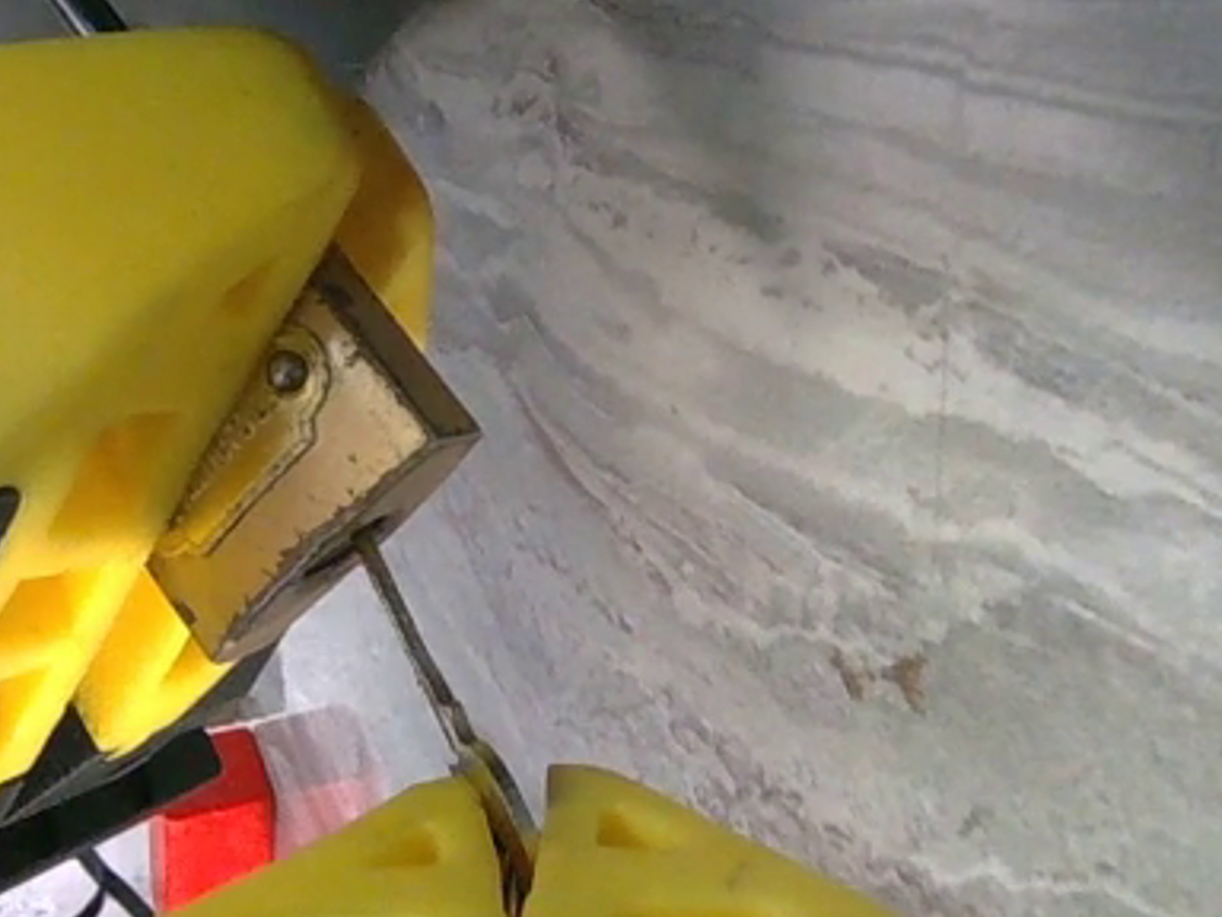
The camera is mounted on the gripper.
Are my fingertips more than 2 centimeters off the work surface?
Yes.
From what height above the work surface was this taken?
About 6.8 centimeters.
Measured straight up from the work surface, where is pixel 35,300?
About 6.3 centimeters.
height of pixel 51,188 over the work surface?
About 6.1 centimeters.
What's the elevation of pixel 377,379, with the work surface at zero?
About 3.9 centimeters.
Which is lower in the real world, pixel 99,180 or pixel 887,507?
Pixel 887,507.
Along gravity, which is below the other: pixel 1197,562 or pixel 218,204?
Pixel 1197,562.
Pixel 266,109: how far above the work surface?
About 4.5 centimeters.
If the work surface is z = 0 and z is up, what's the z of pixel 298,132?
About 4.3 centimeters.
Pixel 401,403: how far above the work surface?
About 3.7 centimeters.
